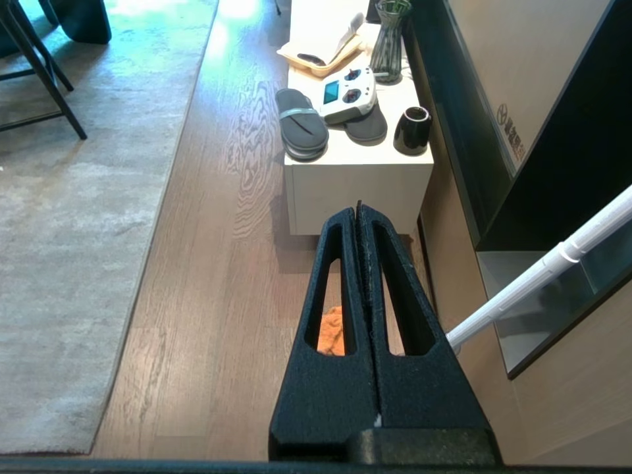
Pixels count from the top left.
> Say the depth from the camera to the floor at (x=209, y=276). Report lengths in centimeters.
Close to 134.2 centimeters.
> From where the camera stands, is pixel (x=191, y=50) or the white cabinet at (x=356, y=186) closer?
The white cabinet at (x=356, y=186) is the nearer one.
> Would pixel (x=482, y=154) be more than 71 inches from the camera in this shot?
no
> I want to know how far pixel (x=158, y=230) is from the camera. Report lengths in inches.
Its depth is about 57.1 inches.
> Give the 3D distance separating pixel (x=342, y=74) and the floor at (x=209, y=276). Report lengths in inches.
Somewhere around 28.8 inches.
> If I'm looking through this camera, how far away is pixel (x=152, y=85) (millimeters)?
1944 millimeters from the camera.
